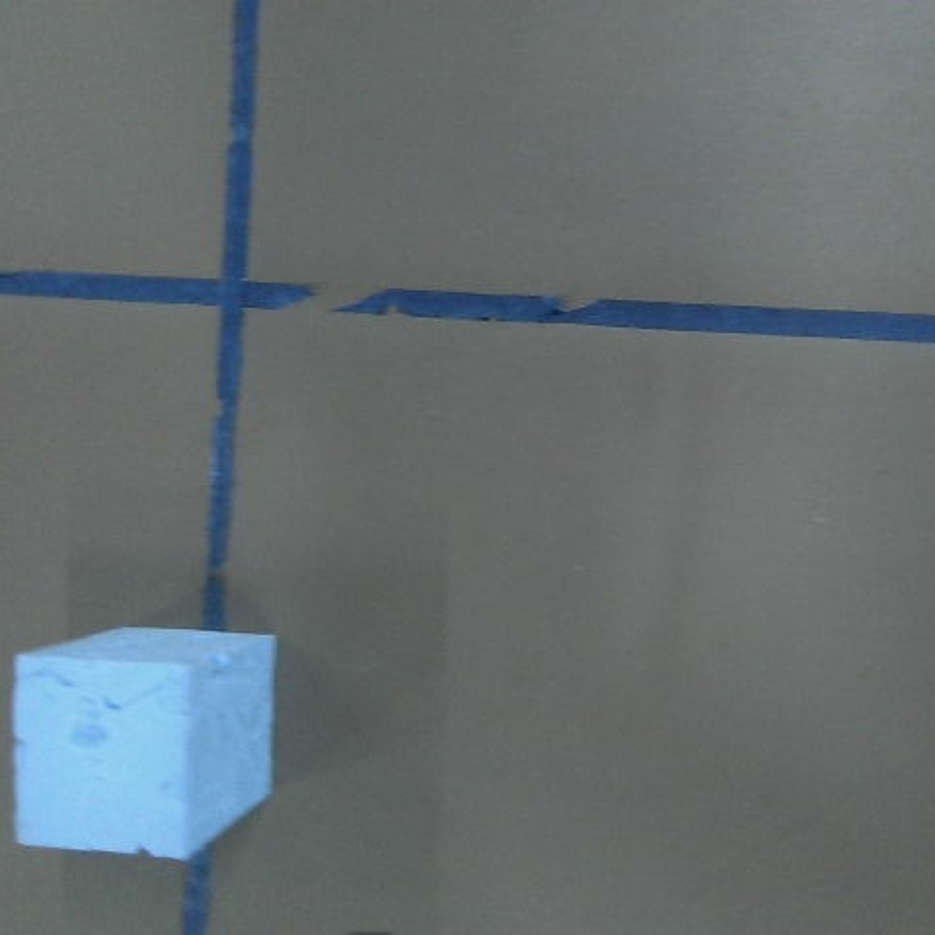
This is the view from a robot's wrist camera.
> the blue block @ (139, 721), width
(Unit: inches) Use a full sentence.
The estimated width of the blue block @ (139, 721) is 3.2 inches.
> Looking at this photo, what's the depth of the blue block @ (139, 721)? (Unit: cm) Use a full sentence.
The distance between the lens and the blue block @ (139, 721) is 27.7 centimeters.
